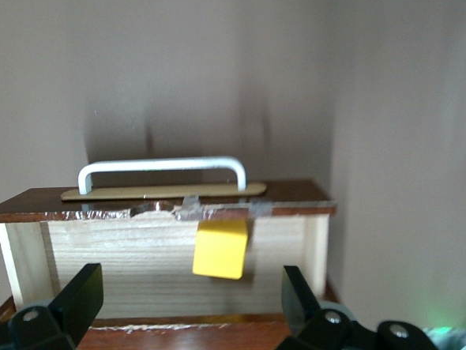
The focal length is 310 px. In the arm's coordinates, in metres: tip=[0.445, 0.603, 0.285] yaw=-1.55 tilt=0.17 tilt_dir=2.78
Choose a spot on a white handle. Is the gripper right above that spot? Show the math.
White handle: pixel (208, 162)
Going straight down, the gripper lands at: (218, 147)
Error right in the picture ≈ -0.003 m
Error up in the picture ≈ 0.021 m (as if seen from straight overhead; perspective puts the point's pixel below the landing spot)
Picture right, in the arm's axes = (cos(yaw), sin(yaw)) = (cos(-1.55), sin(-1.55)) = (0.021, -1.000)
Picture up, in the arm's axes = (-sin(yaw), cos(yaw)) = (1.000, 0.021)
Move = error right × picture right + error up × picture up = -0.003 × (0.021, -1.000) + 0.021 × (1.000, 0.021) = (0.021, 0.003) m
Target = tip + move = (0.445, 0.603) + (0.021, 0.003) = (0.466, 0.606) m
Length of the move = √(0.021² + 0.003²) = 0.021 m
Lined up (within 0.02 m)? 0.021 ≥ 0.02, so no
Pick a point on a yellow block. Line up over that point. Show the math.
Yellow block: pixel (221, 239)
Going straight down, the gripper lands at: (218, 147)
Error right in the picture ≈ 0.009 m
Error up in the picture ≈ -0.055 m
Picture right, in the arm's axes = (cos(yaw), sin(yaw)) = (cos(-1.55), sin(-1.55)) = (0.021, -1.000)
Picture up, in the arm's axes = (-sin(yaw), cos(yaw)) = (1.000, 0.021)
Move = error right × picture right + error up × picture up = 0.009 × (0.021, -1.000) + (-0.055) × (1.000, 0.021) = (-0.055, -0.010) m
Target = tip + move = (0.445, 0.603) + (-0.055, -0.010) = (0.390, 0.593) m
Length of the move = √((-0.055)² + (-0.010)²) = 0.056 m
Lined up already (within 0.02 m)? 0.056 ≥ 0.02, so no
